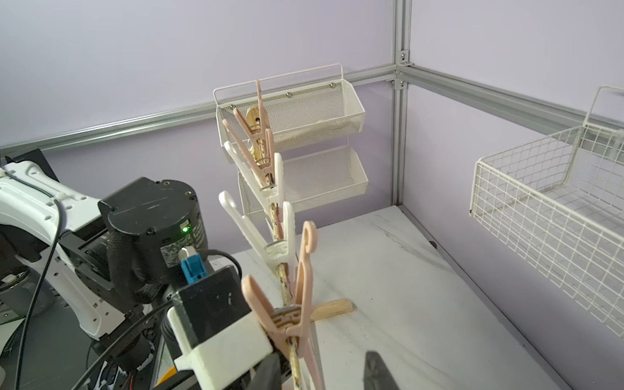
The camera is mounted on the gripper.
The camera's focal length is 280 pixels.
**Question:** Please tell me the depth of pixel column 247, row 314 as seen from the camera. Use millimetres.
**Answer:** 132 mm.

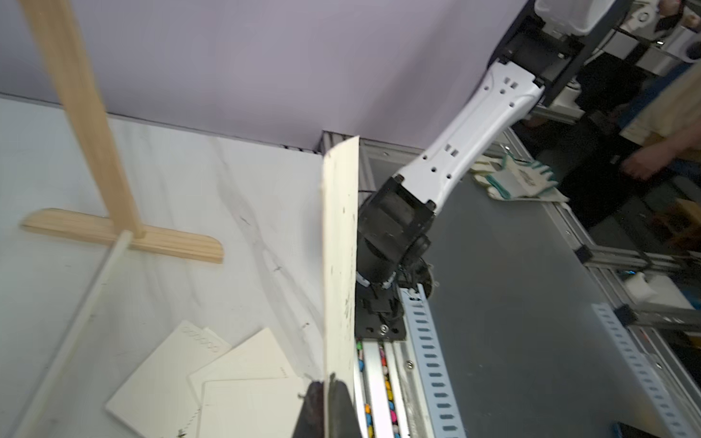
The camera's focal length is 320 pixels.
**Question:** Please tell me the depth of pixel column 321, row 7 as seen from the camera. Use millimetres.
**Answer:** 507 mm.

